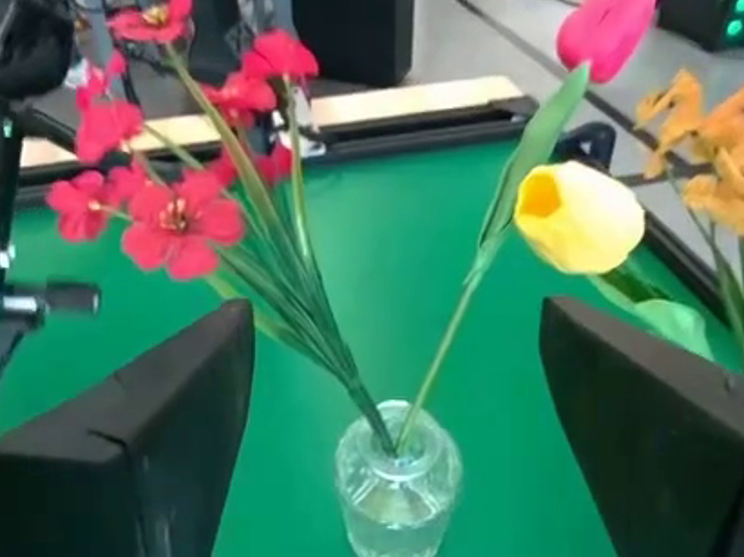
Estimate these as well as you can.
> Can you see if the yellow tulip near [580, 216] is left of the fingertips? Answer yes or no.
no
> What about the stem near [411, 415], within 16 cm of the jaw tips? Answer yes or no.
no
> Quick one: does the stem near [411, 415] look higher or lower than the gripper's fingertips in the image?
Lower.
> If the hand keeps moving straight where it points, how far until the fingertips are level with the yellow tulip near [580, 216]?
Approximately 6.7 cm.
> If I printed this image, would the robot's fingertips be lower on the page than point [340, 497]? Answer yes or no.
No.
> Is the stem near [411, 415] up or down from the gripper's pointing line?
Down.
